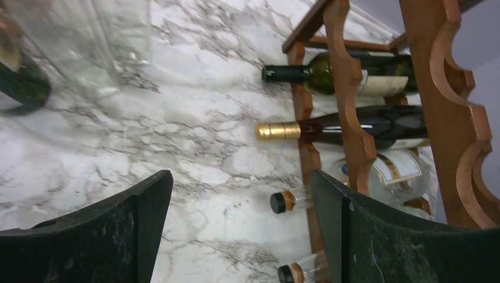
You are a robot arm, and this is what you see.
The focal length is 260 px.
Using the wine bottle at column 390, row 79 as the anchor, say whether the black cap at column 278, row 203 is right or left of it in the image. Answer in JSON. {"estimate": "left"}
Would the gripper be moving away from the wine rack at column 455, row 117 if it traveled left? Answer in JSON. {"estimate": true}
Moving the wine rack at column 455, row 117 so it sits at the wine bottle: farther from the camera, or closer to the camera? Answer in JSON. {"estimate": "farther"}
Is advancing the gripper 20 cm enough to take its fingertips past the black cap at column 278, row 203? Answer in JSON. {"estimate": true}
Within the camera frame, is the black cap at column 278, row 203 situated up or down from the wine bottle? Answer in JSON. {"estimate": "down"}
